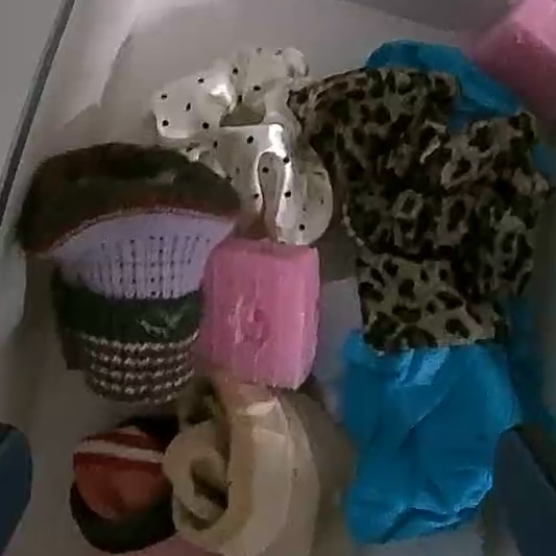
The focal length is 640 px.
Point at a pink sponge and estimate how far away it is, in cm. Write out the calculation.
Pixel: (261, 293)
Endpoints: (252, 381), (267, 240)
Size in pixels = sqrt((267 - 252)**2 + (381 - 240)**2) = 142 px
Actual size ~ 4.7 cm
Depth = focal length * actual size / size in pixels = 640 * 4.7 / 142 = 21.2 cm
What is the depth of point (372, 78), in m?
0.21
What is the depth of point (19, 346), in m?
0.21
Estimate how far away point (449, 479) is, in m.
0.19
